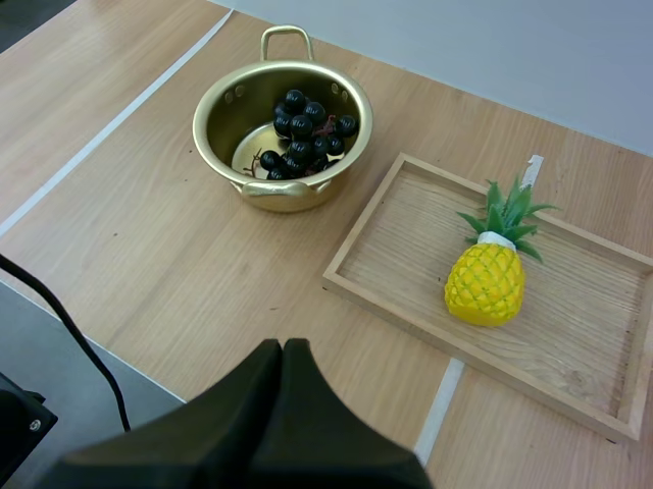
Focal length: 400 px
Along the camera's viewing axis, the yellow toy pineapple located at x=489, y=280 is 294 millimetres out.
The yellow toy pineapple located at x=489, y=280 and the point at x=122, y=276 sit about 322 millimetres from each other.
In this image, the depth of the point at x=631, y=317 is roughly 338 millimetres.
